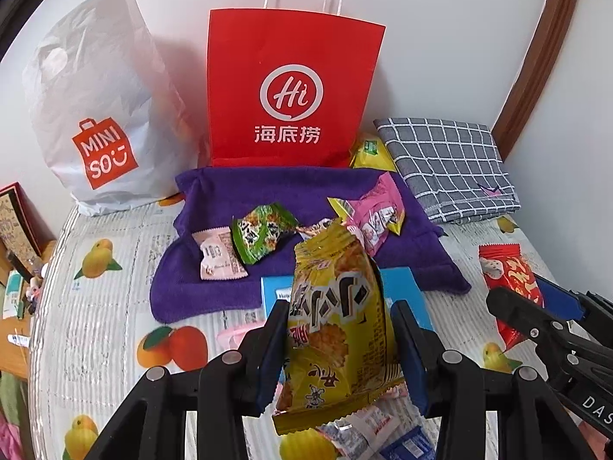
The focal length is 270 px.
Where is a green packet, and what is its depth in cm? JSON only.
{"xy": [257, 232], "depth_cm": 29.5}
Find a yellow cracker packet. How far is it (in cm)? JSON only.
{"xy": [341, 341], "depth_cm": 8.1}
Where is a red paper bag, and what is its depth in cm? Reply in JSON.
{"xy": [289, 74], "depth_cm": 28.5}
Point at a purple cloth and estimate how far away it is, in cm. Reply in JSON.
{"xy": [219, 195], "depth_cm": 35.7}
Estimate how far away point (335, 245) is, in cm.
9.3
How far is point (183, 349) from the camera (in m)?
0.22
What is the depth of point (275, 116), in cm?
32.8
